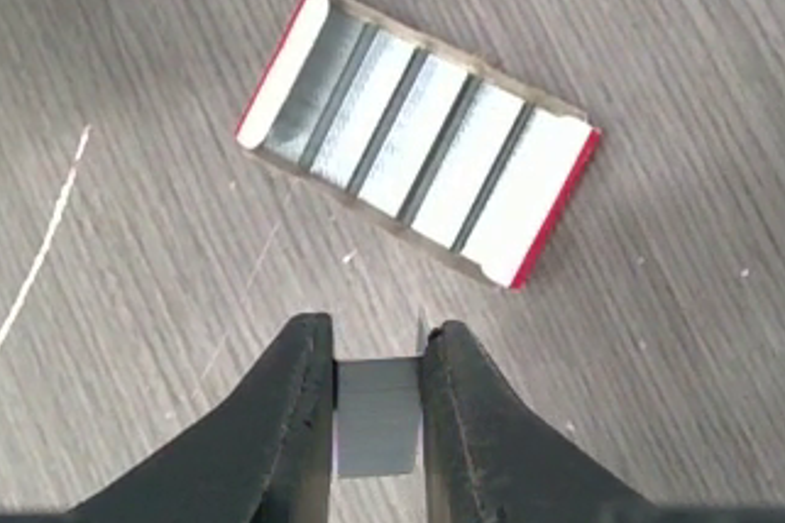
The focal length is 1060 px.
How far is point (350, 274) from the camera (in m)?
0.24
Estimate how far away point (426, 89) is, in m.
0.23
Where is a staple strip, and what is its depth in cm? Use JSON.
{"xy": [375, 426], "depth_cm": 15.6}
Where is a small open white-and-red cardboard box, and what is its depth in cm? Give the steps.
Pixel: (419, 135)
Edges: (270, 61), (561, 211)
Size in the image = sqrt((561 - 270)^2 + (211 - 61)^2) = 327 px
True size: about 7.2 cm
Distance = focal length * true size / size in the image = 1060 * 7.2 / 327 = 23.3 cm
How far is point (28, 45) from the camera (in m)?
0.26
